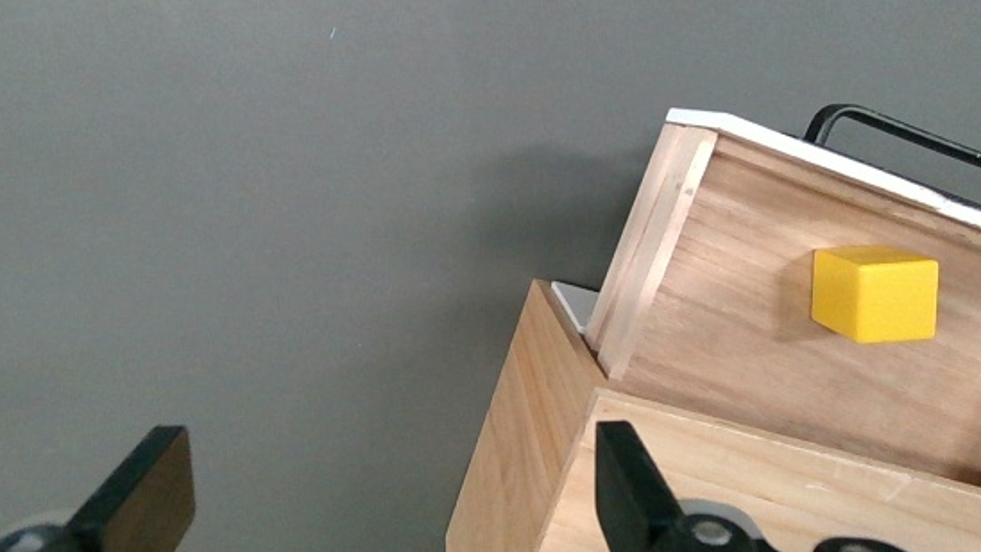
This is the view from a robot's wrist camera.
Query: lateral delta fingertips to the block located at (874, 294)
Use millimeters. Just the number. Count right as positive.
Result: 267
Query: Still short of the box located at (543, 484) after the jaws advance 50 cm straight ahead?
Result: nope
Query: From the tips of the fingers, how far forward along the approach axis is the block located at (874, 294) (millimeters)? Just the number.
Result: 244
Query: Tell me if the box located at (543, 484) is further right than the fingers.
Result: yep
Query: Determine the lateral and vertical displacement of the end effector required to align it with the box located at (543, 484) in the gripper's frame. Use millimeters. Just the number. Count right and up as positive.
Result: [71, -126]
